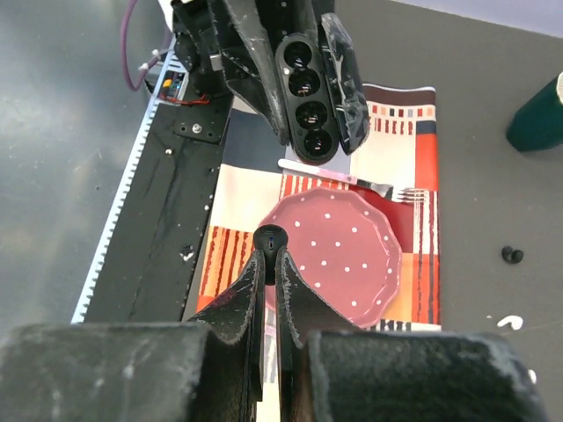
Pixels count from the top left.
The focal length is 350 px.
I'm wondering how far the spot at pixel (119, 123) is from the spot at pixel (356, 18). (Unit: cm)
43.2 cm.
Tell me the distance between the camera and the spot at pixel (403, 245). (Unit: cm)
47.8 cm.
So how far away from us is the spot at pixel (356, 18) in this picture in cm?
59.3 cm.
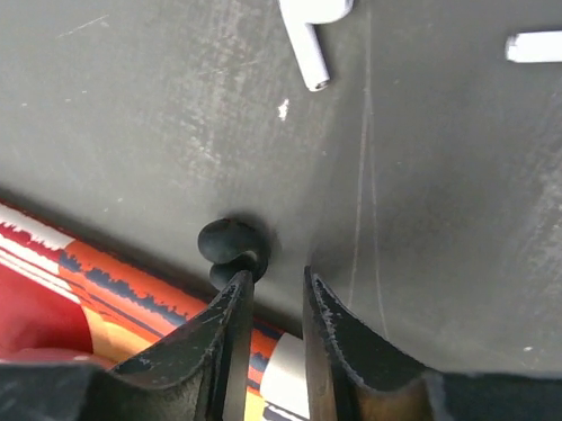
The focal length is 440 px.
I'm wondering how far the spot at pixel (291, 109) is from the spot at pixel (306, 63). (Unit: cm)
1.5 cm.
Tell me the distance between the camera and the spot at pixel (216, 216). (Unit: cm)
15.5 cm.
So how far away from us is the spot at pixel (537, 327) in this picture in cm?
12.5 cm.
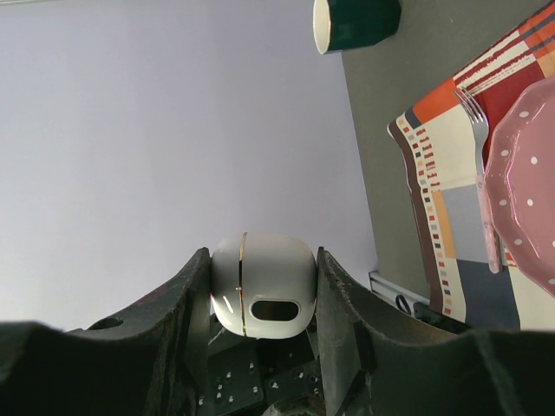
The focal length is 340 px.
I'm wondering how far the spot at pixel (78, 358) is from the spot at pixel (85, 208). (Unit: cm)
78.0 cm.
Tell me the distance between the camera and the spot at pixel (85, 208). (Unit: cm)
72.2 cm.
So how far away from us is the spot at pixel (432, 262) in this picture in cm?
53.1 cm.
